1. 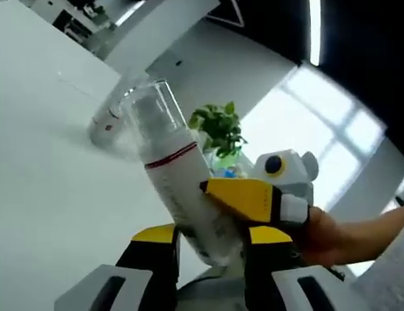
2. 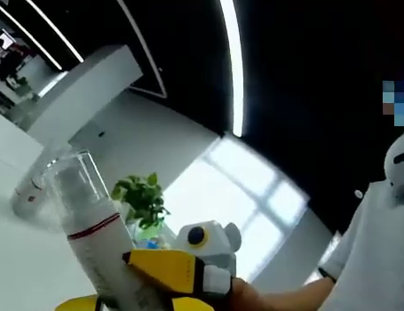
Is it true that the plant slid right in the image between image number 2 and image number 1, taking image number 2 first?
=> yes
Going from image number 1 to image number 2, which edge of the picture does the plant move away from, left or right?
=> right
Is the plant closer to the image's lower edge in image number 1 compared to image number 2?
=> no
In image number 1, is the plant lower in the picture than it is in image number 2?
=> no
